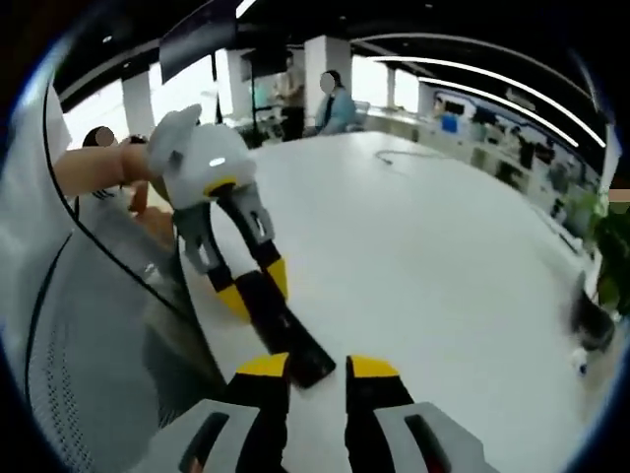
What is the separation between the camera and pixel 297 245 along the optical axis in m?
0.299

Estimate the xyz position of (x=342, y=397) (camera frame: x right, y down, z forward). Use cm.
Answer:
(2.3, 12.6, 15.1)

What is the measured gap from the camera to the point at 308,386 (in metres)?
0.150

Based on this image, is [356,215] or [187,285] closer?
[187,285]

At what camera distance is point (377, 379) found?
69mm

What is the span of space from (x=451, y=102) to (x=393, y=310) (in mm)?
4925

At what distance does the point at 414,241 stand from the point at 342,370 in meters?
0.227

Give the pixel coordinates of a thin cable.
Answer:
(389, 162)

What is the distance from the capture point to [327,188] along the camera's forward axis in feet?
1.437

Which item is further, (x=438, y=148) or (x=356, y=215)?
(x=438, y=148)

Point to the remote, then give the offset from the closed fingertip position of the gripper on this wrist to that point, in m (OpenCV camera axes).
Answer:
(291, 340), offset (-0.033, 0.022, 0.048)

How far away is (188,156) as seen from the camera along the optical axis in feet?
0.357

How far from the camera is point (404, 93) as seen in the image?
3.229 m

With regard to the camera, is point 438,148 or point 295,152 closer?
point 295,152

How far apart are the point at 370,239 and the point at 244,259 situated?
18.7 centimetres

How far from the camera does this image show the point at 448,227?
1.111 feet

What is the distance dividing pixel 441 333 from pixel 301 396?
161mm

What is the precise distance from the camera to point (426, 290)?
0.773 feet

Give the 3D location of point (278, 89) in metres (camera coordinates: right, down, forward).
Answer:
(-0.421, -1.830, 1.747)
